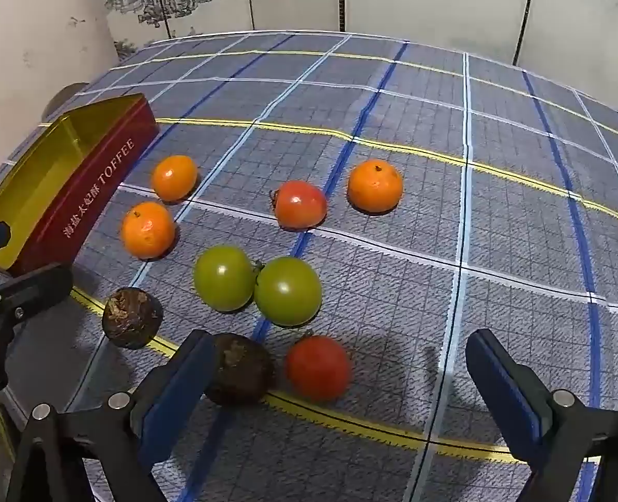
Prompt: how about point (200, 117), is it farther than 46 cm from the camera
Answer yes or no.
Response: no

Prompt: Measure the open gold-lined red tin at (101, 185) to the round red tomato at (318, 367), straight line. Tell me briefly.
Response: Somewhere around 25.3 cm.

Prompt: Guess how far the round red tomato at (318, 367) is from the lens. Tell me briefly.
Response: Close to 13.6 cm.

